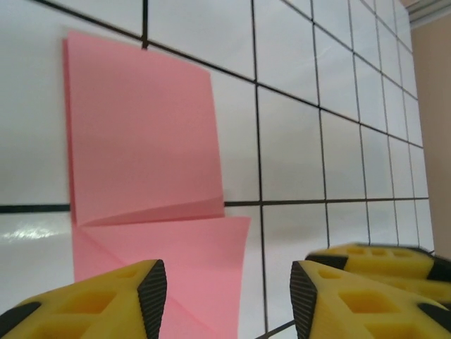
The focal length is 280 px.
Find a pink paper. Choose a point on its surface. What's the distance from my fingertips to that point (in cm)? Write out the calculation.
Where the fingertips would meet: at (228, 272), depth ≈ 9.4 cm
Pink paper: at (144, 148), depth ≈ 16.2 cm
Forward = object depth − fingertip depth = 16.2 − 9.4 = 6.8 cm
Right of the fingertips ≈ -4.8 cm
Down from the fingertips ≈ -4.7 cm
Distance = √(forward² + right² + down²) = √(6.8² + (-4.8)² + (-4.7)²) = 9.6 cm
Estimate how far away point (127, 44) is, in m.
0.16
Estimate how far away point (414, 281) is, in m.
0.12
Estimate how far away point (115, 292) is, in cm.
6.9
